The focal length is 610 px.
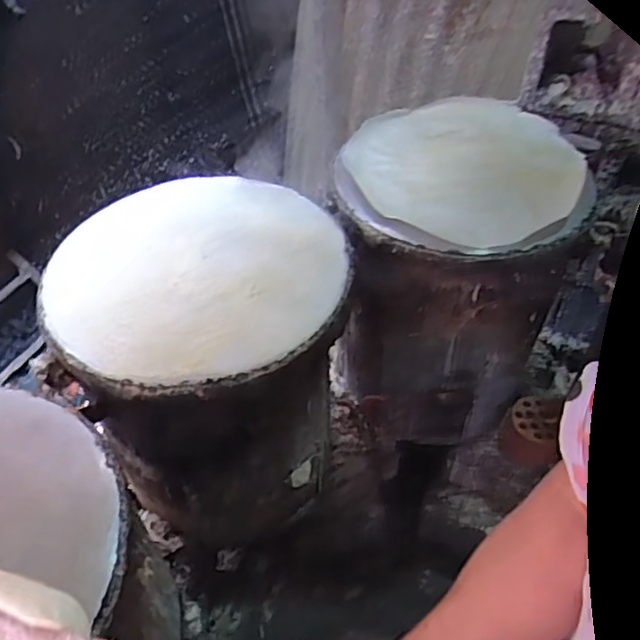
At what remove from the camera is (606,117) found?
1173 millimetres

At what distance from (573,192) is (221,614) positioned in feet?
3.008

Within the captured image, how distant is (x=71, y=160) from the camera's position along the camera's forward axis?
62.42 inches

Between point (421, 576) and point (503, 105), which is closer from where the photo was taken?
point (503, 105)

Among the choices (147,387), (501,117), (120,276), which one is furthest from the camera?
(501,117)

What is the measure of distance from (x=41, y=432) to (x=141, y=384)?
0.356 feet

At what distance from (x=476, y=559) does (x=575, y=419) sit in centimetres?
12.4

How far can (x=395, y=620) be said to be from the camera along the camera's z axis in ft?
4.155

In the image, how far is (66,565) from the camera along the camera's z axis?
522mm

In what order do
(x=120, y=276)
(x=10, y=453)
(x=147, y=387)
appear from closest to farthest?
1. (x=10, y=453)
2. (x=147, y=387)
3. (x=120, y=276)

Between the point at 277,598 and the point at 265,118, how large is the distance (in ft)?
4.343

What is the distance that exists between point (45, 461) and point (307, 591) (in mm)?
876

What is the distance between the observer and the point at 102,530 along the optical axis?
553 millimetres

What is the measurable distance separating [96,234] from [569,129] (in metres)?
0.909

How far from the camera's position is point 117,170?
1666 millimetres

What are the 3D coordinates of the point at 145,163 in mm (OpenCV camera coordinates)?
(-485, -435, 1697)

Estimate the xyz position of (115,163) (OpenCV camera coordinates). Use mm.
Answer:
(-552, -423, 1651)

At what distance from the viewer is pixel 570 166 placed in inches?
35.64

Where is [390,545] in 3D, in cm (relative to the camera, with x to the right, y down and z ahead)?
(15.5, 49.4, 133.5)

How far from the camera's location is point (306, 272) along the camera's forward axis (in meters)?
0.767

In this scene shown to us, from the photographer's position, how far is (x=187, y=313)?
2.377 ft

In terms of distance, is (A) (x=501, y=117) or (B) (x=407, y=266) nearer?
(B) (x=407, y=266)
